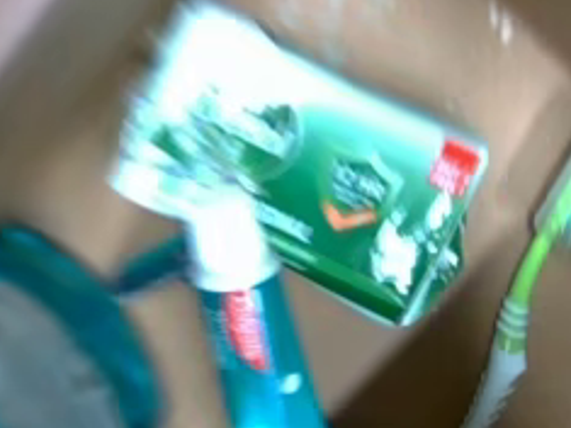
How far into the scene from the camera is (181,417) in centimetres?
25.0

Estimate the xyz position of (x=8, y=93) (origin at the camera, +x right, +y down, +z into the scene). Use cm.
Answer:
(-5.4, -2.3, 15.8)

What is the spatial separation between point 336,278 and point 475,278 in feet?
0.16

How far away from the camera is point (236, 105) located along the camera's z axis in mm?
204

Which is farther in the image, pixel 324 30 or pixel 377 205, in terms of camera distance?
pixel 324 30

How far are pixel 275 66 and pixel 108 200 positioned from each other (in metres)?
0.07

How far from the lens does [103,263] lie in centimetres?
24.2

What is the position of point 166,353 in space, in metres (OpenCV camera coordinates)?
(-0.038, 0.045, 0.247)

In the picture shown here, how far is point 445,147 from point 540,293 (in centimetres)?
6.1

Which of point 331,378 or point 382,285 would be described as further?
point 331,378

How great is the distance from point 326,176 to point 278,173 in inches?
0.49

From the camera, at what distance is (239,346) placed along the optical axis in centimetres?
20.6

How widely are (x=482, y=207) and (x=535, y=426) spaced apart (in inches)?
2.83

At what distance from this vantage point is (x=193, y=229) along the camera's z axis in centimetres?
20.5

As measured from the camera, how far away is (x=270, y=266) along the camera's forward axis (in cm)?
20.6

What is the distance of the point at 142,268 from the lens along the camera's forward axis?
0.24 m

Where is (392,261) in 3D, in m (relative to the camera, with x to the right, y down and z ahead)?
(0.028, 0.013, 0.209)

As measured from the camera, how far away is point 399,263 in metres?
0.21

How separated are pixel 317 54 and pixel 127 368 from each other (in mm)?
103

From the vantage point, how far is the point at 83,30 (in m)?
0.17

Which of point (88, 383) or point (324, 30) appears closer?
point (88, 383)
